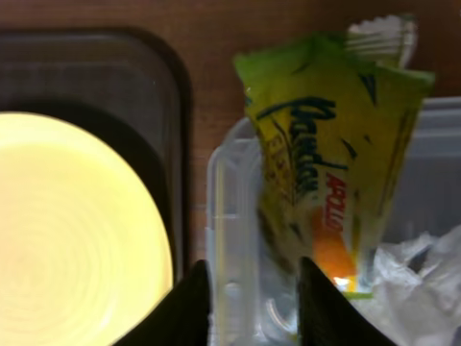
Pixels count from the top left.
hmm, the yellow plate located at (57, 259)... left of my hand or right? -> left
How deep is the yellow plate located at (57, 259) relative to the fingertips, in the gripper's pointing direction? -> about 7.9 centimetres
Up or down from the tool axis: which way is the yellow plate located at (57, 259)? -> down
